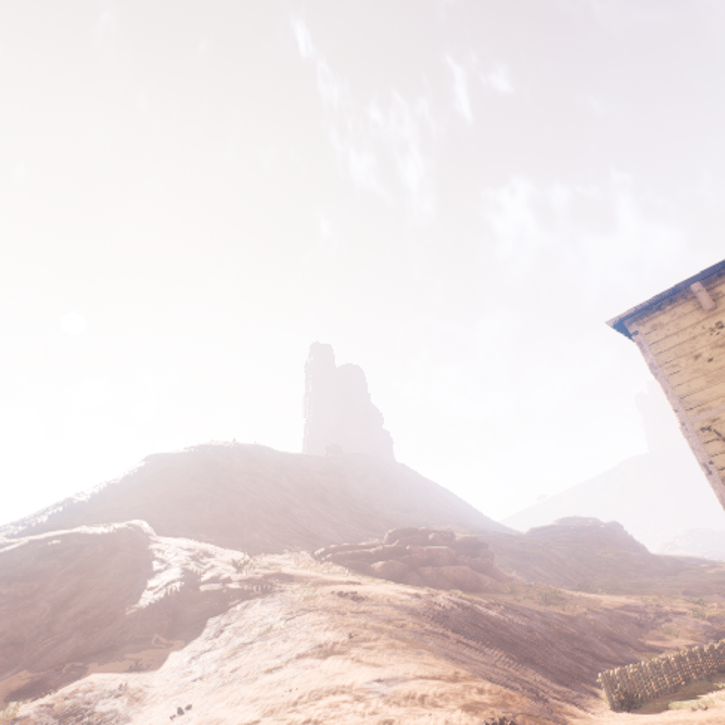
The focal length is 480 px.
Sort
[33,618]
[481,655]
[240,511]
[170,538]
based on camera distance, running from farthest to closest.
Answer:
[240,511] > [170,538] > [33,618] > [481,655]

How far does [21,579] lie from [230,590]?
11.3 m

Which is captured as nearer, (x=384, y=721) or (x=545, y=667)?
(x=384, y=721)

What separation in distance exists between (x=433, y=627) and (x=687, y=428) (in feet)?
44.4

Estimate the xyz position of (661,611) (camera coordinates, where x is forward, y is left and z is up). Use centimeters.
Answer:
(3100, -1861, -1554)

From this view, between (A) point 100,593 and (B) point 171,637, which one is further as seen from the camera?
(A) point 100,593

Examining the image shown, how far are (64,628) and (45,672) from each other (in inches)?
136

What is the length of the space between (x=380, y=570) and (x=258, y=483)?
67.0 ft

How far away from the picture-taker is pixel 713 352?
7.86 metres

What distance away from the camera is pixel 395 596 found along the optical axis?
20691mm

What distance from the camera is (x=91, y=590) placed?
23.6m

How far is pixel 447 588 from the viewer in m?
29.6

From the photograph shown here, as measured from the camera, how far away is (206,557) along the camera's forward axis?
27.4 m

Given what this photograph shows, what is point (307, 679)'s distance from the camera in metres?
13.3

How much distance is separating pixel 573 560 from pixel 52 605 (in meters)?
49.2

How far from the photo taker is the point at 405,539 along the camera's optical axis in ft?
125

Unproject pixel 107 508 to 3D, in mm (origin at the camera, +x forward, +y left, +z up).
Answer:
(38442, 20632, -11789)

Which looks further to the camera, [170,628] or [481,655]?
[170,628]

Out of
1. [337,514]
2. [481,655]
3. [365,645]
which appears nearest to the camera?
[365,645]

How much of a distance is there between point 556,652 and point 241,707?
564 inches

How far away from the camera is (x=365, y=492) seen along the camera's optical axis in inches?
2709

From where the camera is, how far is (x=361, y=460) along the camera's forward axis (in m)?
78.4

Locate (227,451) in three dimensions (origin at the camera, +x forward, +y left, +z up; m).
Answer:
(49.89, 14.30, -9.37)
